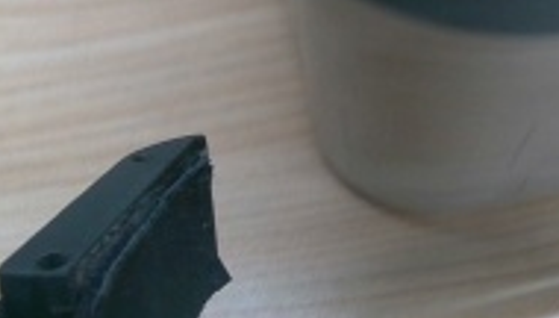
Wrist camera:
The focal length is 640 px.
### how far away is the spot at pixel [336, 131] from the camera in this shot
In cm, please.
14.3

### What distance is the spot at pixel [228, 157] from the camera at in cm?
16.9

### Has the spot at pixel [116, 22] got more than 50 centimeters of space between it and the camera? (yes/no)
No.

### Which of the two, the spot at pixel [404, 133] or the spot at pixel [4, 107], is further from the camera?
spot at pixel [4, 107]

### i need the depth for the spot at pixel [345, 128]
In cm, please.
13.7

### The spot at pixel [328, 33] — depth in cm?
11.1

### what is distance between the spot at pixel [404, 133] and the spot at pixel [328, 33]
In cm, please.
2.8

